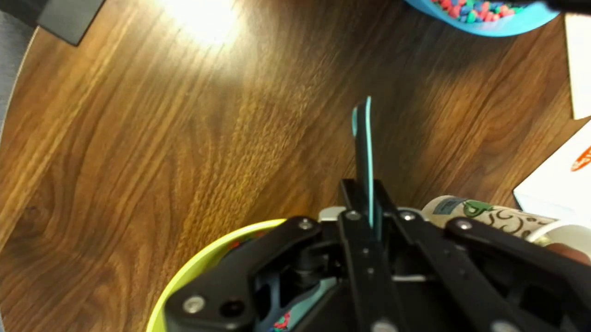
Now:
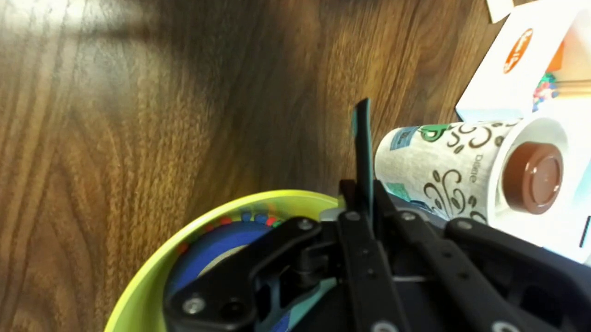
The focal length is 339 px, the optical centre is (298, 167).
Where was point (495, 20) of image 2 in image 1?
[577, 117]
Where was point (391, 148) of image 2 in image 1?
[434, 212]
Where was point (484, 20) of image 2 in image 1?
[565, 114]
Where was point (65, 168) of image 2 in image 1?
[174, 160]
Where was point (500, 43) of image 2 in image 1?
[576, 140]
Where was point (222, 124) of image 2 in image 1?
[292, 155]
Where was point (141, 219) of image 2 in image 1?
[212, 212]
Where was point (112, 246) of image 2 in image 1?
[187, 226]
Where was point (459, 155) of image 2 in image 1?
hidden
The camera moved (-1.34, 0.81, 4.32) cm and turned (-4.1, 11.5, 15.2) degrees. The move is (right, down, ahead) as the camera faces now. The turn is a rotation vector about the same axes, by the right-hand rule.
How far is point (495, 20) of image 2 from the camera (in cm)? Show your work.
In image 1: (577, 117)
Lens distortion: small
With the camera's turn undone = (577, 117) rotated by (4.1, -11.5, -15.2) degrees = (460, 44)
Shift in x = 460 - 495 = -35 px
Pixels from centre = 460 - 298 = 162 px
Depth = (focal length * move right - pixels from centre * move ahead) / shift = (339 * (-1.34) - 162 * 4.32) / (-35) = (-454.26 - 699.84) / (-35) = -1154.1 / (-35) = 33.0 cm
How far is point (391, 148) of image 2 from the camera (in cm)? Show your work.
In image 1: (434, 212)
Lens distortion: small
With the camera's turn undone = (434, 212) rotated by (4.1, -11.5, -15.2) degrees = (364, 160)
Shift in x = 364 - 391 = -27 px
Pixels from centre = 364 - 298 = 66 px
Depth = (focal length * move right - pixels from centre * move ahead) / shift = (339 * (-1.34) - 66 * 4.32) / (-27) = (-454.26 - 285.12) / (-27) = -739.38 / (-27) = 27.4 cm
